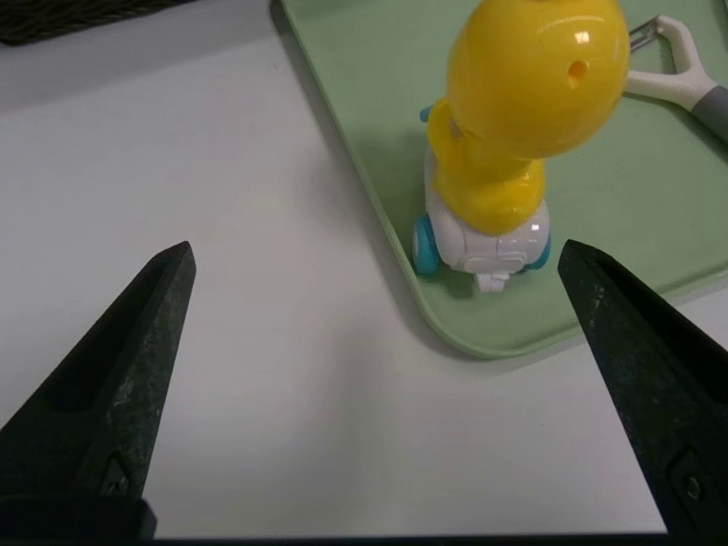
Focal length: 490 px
### Distance of the duck at (522, 99) from the lens (cm)? Leave out the unit.
13.8

### Depth estimate for the point at (526, 216), please. (Unit: cm) Leave out the unit.
18.9

### Compute the norm of the vector from the point at (643, 351) to the duck at (522, 99). (Unit: cm) Leave out the unit.
7.8

### From this vantage point, how far off is the point at (298, 39) (cm)? Leave out the unit.
27.5

### Next, the distance between the point at (345, 487) and the point at (298, 39). (Unit: cm) Leave out the unit.
23.4

### depth check: the point at (158, 468) beyond the point at (643, 351)? True or false?
True

